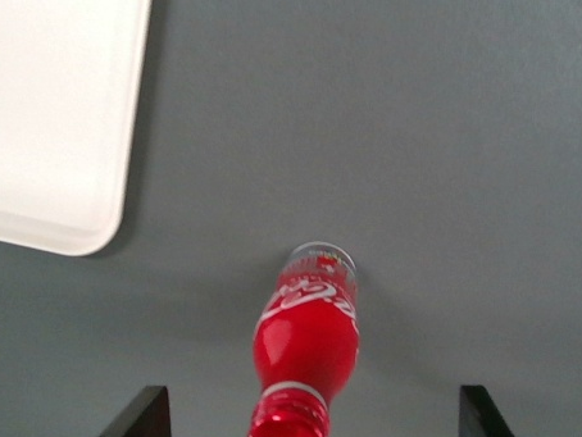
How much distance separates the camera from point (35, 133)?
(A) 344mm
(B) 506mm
(A) 344mm

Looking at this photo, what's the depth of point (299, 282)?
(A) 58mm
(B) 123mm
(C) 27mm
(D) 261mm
(D) 261mm

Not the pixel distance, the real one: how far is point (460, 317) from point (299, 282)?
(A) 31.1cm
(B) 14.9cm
(B) 14.9cm

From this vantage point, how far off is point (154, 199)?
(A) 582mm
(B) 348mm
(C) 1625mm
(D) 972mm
(B) 348mm

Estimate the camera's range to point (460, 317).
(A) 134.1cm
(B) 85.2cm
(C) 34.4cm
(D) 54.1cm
(C) 34.4cm

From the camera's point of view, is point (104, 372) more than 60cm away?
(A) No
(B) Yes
(A) No

